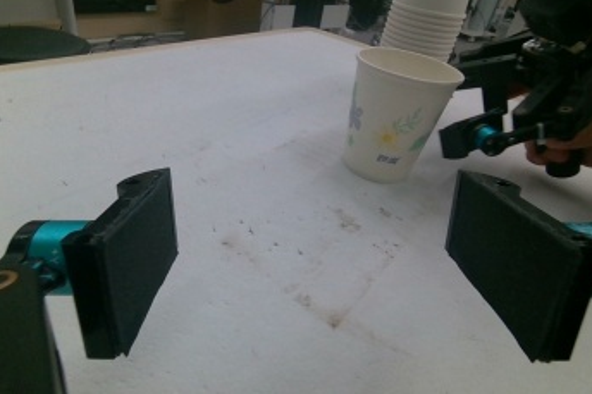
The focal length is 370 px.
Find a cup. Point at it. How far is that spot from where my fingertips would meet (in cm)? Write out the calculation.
Where the fingertips would meet: pixel (310, 212), depth ≈ 11.4 cm
Cup: pixel (407, 83), depth ≈ 22.5 cm
Ahead = object depth - fingertip depth = 22.5 - 11.4 = 11.1 cm
Right of the fingertips ≈ 6.8 cm
Down from the fingertips ≈ -7.0 cm
Straight-line distance = √(ahead² + right² + down²) = √(11.1² + 6.8² + (-7.0)²) = 14.8 cm
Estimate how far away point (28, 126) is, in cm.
26.9
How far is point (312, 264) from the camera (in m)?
0.20
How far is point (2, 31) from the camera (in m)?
1.03
